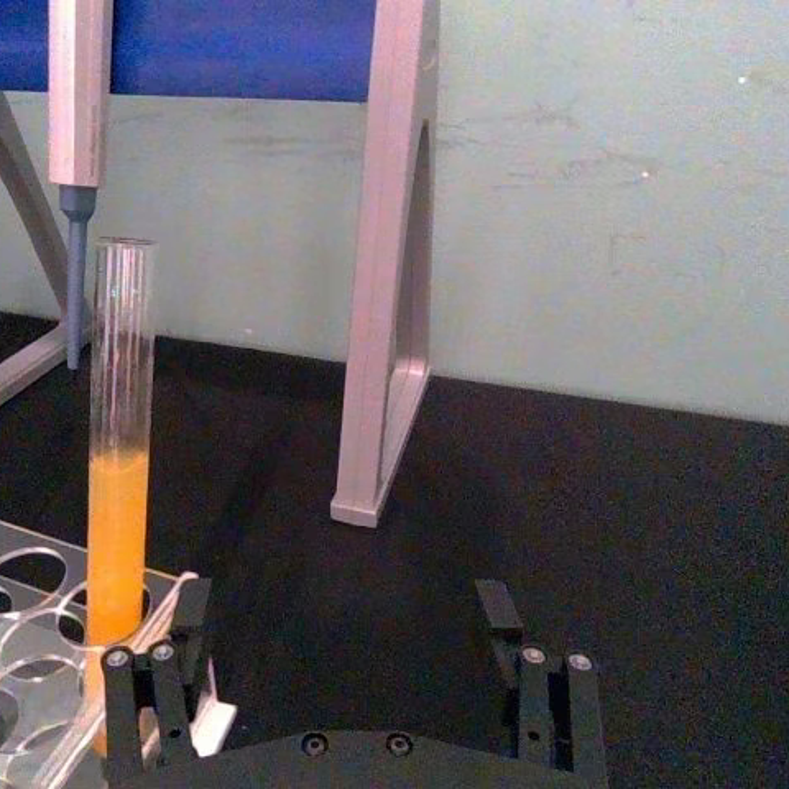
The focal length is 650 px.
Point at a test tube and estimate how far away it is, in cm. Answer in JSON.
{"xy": [122, 341], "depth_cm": 19.4}
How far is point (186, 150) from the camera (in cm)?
46.0
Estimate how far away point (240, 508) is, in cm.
35.8
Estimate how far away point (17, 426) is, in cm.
43.1
